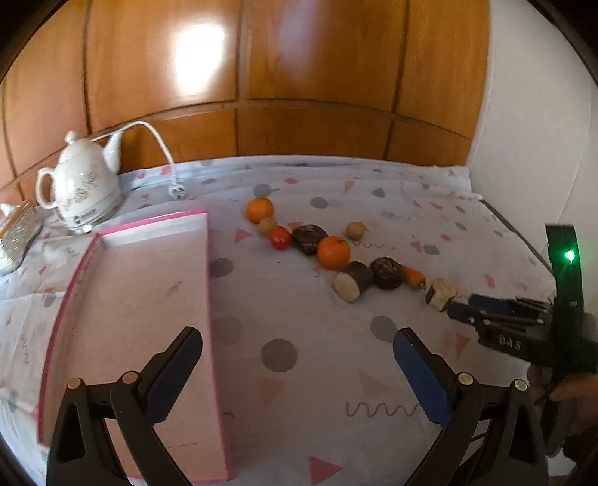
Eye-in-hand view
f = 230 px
- Which sits in front relative to the camera, the point at [191, 445] or the point at [197, 191]?
[1] the point at [197, 191] [2] the point at [191, 445]
- [2]
- Depth estimate for the point at [322, 194], please.
[1] 397mm [2] 820mm [3] 192mm
- [1]
- How distant is the point at [196, 151] from the point at [197, 191]?
[1] 132mm [2] 67mm
- [1]
- How far is the point at [422, 136] from me, looking through this camera?
[1] 1372mm [2] 522mm [3] 846mm
- [2]
- What's the camera depth reading for the point at [384, 193]?
[1] 427mm [2] 610mm
- [1]
- Need to know the nearer one: the point at [203, 426] or the point at [196, 151].
[1] the point at [196, 151] [2] the point at [203, 426]
- [2]
- What is the direct line distance between the point at [203, 426] and the point at [384, 193]?
[1] 223mm [2] 52mm [3] 465mm [4] 107mm
- [3]
- Measure the point at [422, 136] to the point at [191, 445], straight line.
[1] 1696mm [2] 776mm
- [2]
